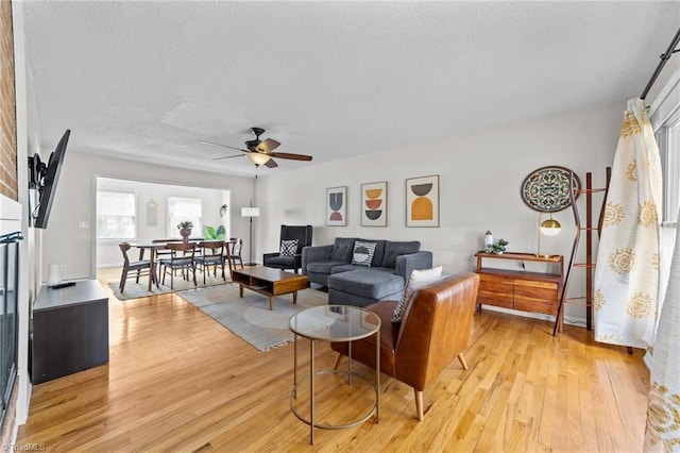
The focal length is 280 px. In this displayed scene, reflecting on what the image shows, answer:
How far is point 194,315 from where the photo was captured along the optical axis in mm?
3441

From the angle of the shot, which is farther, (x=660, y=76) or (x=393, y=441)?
(x=660, y=76)

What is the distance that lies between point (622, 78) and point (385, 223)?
3260 mm

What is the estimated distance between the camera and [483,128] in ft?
12.4

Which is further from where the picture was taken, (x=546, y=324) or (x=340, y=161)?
(x=340, y=161)

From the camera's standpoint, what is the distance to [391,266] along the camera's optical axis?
4461 millimetres

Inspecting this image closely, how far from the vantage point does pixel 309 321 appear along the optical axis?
1902 millimetres

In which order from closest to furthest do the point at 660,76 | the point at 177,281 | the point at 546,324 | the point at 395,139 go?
the point at 660,76, the point at 546,324, the point at 395,139, the point at 177,281

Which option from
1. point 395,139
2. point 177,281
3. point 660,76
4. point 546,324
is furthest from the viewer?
point 177,281

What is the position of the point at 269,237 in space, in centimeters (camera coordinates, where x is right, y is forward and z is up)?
(-189, 755, -30)

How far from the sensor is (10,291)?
129 cm

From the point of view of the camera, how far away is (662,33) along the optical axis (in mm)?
1920

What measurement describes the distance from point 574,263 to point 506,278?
2.17ft

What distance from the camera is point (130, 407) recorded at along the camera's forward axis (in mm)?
1769

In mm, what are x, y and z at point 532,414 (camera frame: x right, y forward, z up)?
(1176, 1722, -1143)

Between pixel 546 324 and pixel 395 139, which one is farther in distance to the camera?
pixel 395 139

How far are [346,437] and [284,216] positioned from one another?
19.2 feet

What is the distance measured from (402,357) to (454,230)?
2823mm

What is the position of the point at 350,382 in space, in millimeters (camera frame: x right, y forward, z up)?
(73, 2039, -1124)

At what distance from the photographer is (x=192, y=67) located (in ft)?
7.74

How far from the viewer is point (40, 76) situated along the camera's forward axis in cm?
250

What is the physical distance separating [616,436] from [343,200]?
4.62 meters

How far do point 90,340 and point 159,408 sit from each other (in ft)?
3.25
